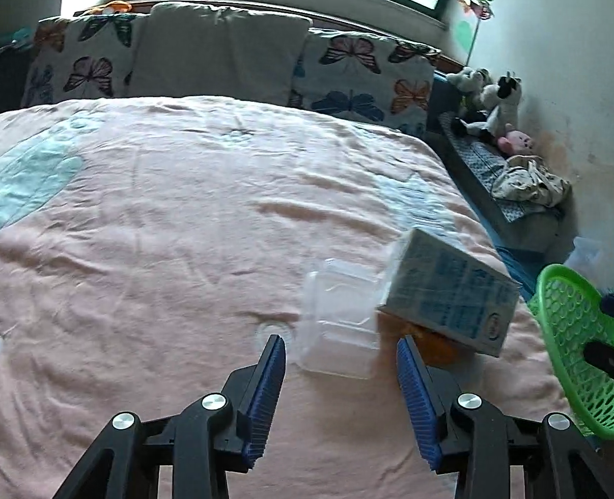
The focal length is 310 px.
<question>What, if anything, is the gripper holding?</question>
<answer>Nothing</answer>
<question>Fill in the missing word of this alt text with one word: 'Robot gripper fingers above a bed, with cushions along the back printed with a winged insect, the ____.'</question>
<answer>Butterfly</answer>
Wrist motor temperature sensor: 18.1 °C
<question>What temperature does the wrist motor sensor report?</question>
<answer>The wrist motor sensor reports 18.1 °C.</answer>
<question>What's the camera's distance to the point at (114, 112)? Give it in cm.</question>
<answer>38.1</answer>
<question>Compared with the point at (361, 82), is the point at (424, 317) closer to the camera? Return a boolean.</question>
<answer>true</answer>
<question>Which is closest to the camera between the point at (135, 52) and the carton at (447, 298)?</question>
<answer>carton at (447, 298)</answer>
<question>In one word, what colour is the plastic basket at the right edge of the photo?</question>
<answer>Green</answer>
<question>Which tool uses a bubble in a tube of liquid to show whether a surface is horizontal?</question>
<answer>A spirit level</answer>
